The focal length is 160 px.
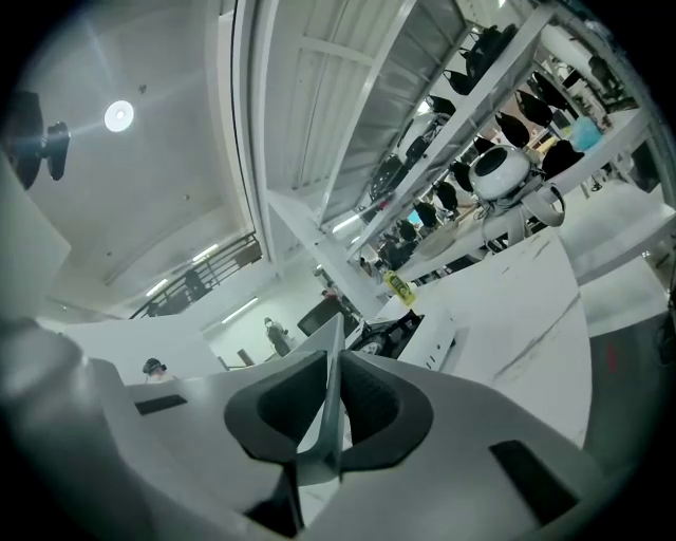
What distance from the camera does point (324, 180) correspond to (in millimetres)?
2706

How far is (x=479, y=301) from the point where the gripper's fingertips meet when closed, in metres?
0.372

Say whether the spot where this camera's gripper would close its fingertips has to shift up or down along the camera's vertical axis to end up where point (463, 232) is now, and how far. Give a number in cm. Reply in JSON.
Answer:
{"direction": "up", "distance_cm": 25.9}

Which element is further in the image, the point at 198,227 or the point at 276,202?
the point at 198,227

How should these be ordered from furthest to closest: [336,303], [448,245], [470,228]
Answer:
[336,303] → [448,245] → [470,228]

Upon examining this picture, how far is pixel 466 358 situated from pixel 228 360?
4.885 meters

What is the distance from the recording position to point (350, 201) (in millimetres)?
1597

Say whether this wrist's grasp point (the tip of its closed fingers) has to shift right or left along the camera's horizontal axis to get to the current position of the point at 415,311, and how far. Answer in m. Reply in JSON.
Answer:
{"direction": "right", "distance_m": 0.271}

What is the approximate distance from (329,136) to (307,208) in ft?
3.955

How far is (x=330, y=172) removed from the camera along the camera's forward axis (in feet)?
8.540

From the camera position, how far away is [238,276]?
3606 mm

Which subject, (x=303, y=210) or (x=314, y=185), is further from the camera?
(x=314, y=185)

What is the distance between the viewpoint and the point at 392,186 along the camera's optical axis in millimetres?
812

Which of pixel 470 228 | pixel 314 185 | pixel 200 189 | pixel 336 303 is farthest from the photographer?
pixel 200 189

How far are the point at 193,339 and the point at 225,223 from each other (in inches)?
188.15

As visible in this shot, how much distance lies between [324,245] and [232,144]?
353.3cm

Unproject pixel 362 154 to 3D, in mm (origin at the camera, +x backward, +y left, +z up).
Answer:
(-1009, -187, 835)

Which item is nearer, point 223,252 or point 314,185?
point 314,185

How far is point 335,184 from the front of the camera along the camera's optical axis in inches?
43.19

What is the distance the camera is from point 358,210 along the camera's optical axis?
183.2 centimetres

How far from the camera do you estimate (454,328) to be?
0.800ft

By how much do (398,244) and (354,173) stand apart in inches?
31.95

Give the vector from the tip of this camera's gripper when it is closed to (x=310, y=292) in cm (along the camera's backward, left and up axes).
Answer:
(-471.7, 81.9, -63.5)

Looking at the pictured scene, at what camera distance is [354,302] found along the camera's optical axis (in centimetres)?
161.3

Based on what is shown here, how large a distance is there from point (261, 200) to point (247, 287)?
2454mm

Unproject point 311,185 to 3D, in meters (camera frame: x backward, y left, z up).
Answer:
(-2.561, 0.448, 1.457)

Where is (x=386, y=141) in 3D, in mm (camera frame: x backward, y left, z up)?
(-1037, -388, 1019)
